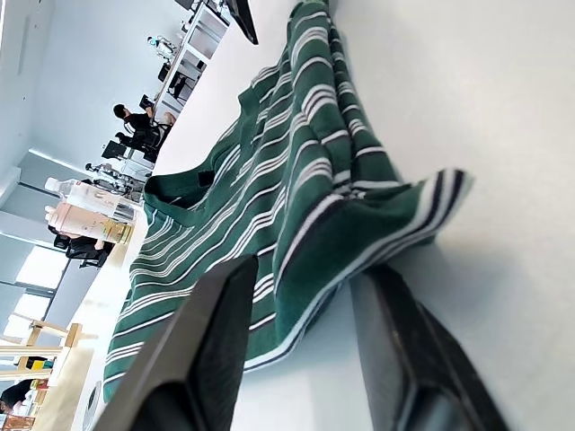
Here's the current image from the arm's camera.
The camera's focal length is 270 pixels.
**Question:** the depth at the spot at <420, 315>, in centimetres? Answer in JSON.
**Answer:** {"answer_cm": 6.4}

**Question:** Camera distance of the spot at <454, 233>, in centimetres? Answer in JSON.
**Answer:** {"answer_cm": 9.6}

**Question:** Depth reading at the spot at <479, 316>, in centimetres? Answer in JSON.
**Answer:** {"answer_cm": 8.3}

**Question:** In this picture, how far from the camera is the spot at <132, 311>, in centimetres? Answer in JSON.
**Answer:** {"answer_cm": 21.6}

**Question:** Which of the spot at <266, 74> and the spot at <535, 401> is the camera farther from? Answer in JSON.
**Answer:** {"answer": "spot at <266, 74>"}

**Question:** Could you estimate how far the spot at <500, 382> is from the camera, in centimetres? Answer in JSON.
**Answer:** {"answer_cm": 7.4}

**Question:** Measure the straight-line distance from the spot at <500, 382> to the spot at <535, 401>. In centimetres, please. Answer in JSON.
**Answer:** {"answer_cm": 0.8}

